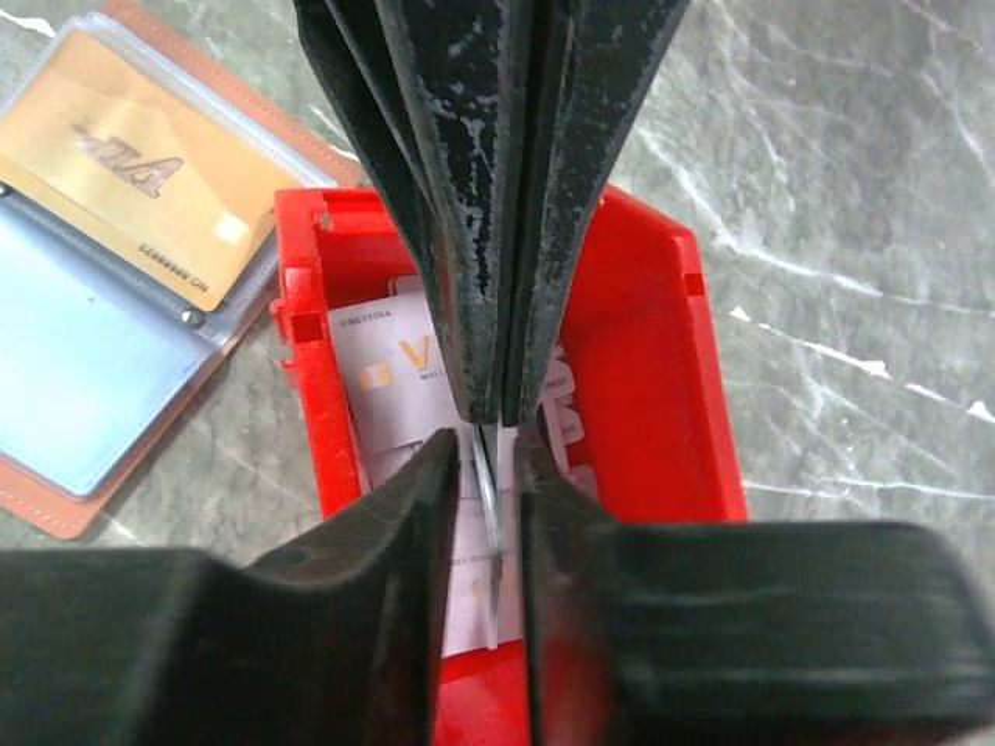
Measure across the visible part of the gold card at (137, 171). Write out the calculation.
Real size: about 5.3 cm
Edge pixels: (93, 236), (184, 103)
Size in pixels = sqrt((184 - 93)^2 + (236 - 103)^2) = 161 px
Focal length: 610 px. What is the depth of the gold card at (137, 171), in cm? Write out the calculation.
Distance = focal length * real size / size in pixels = 610 * 5.3 / 161 = 20.1 cm
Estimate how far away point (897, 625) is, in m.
0.031
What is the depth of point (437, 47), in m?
0.065
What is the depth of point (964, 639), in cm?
3.1
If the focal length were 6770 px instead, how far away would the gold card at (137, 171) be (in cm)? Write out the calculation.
Distance = focal length * real size / size in pixels = 6770 * 5.3 / 161 = 222.9 cm
